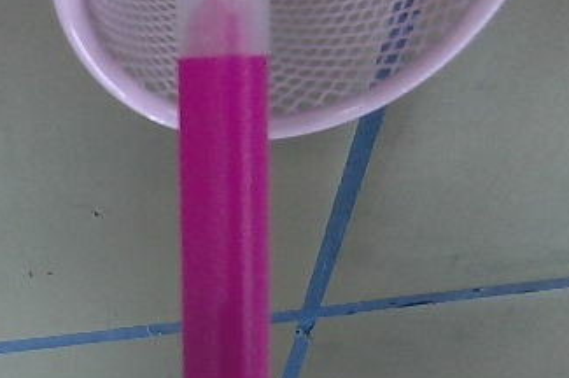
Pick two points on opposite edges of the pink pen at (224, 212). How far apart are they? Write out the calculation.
True size ≈ 1.4 cm
Edges: (181, 213), (269, 212)
Apparent size = sqrt((269 - 181)^2 + (213 - 212)^2) = 88 px
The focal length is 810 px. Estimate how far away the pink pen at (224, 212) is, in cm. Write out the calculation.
Distance = focal length * true size / apparent size = 810 * 1.4 / 88 = 12.9 cm
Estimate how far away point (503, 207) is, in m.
0.380
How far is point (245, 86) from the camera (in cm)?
12.8
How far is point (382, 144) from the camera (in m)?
0.334
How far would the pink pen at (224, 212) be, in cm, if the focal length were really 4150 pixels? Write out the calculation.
Distance = focal length * true size / apparent size = 4150 * 1.4 / 88 = 66.0 cm
